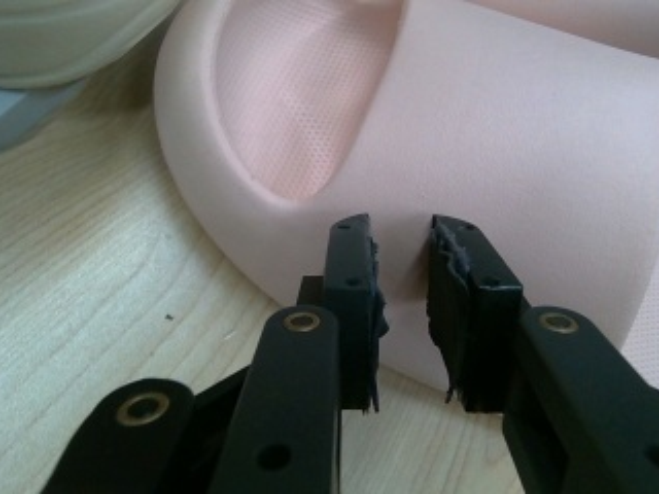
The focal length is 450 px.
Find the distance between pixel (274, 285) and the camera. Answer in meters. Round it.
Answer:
Approx. 0.13 m
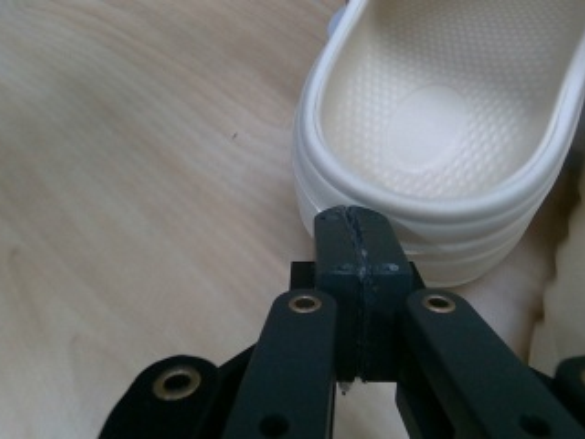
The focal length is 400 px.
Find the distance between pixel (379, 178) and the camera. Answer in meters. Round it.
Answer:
Approx. 0.13 m
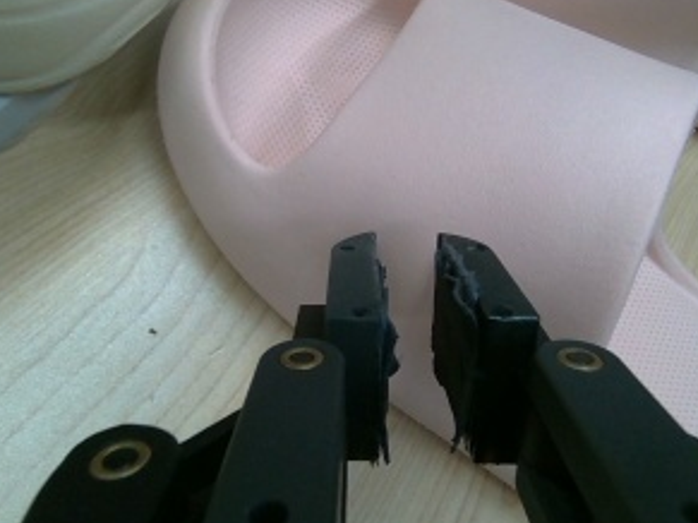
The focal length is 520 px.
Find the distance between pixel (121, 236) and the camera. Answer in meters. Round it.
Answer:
Approx. 0.15 m
